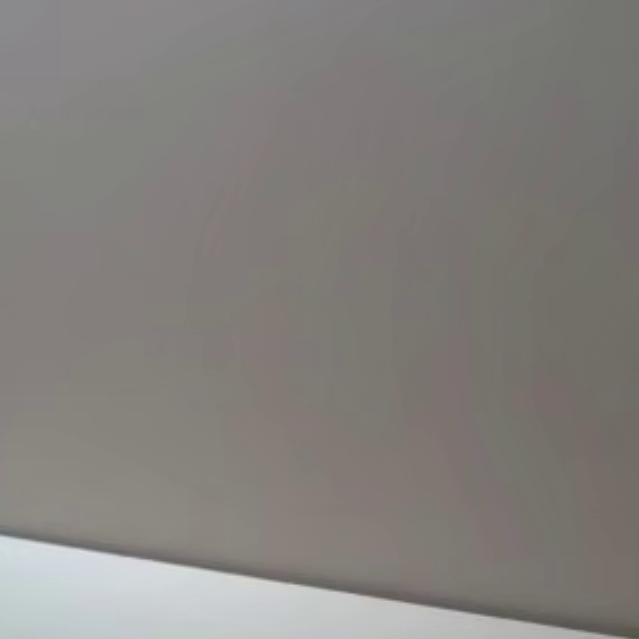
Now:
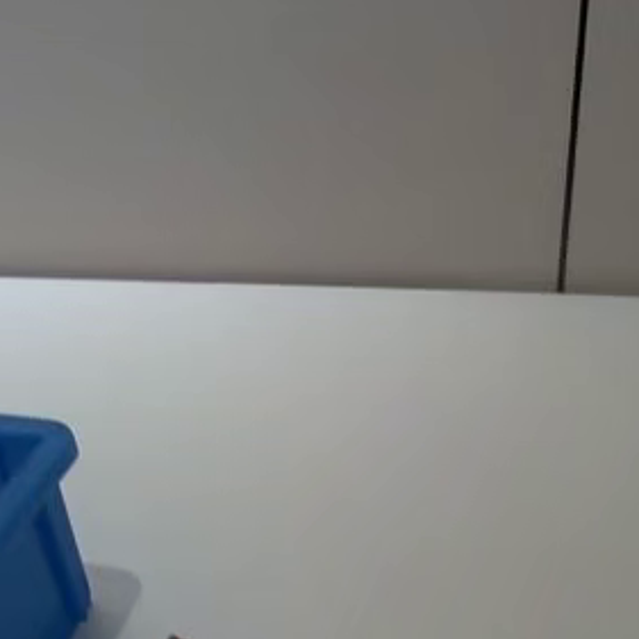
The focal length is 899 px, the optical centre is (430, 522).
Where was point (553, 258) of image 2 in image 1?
out of view
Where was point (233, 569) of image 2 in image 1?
out of view
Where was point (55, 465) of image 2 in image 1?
out of view
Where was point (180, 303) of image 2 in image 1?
[379, 619]
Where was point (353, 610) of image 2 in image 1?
out of view
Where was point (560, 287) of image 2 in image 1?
out of view
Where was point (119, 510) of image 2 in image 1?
out of view
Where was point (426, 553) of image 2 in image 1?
out of view
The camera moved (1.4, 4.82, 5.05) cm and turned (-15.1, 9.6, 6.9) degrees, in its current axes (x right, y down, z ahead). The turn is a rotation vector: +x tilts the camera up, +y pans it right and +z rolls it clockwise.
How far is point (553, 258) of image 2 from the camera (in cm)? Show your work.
Same point in image 1: out of view, so can't triangulate
Depth ≈ 53.9 cm
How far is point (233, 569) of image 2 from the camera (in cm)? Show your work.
Same point in image 1: out of view, so can't triangulate
Depth ≈ 35.1 cm
